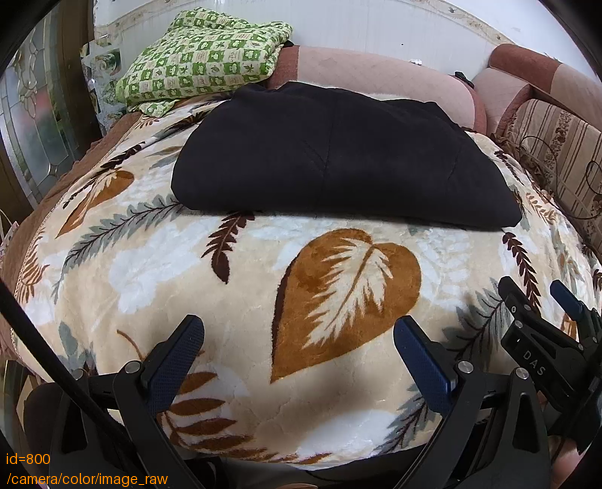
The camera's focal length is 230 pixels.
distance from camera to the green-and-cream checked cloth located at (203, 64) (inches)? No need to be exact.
17

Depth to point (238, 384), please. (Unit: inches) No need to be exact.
5

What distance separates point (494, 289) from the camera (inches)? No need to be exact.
7

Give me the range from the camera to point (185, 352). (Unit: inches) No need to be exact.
3

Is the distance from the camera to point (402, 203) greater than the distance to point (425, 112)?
nope

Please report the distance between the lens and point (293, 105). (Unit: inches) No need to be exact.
9

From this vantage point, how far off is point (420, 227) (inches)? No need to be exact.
10

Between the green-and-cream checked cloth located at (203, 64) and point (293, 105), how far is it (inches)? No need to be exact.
18

